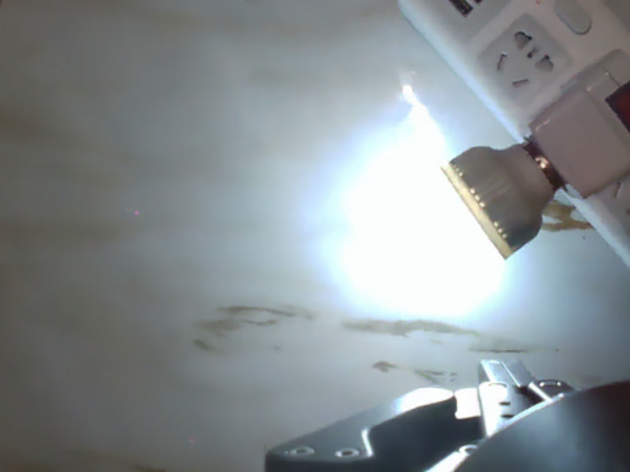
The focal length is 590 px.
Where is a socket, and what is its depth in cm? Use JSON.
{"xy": [524, 60], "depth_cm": 28.8}
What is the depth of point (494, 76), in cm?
29.0
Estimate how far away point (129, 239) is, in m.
0.349
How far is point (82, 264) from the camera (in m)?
0.353
